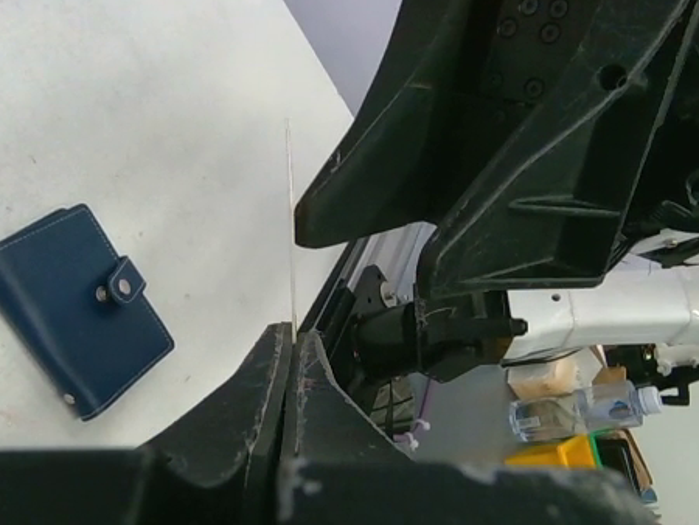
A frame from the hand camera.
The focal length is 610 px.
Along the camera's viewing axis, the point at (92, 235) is 13.7 inches out.
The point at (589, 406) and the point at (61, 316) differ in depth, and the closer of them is the point at (61, 316).
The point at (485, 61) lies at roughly 8.5 inches from the camera.
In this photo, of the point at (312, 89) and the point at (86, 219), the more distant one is the point at (312, 89).
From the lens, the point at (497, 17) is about 8.3 inches away.
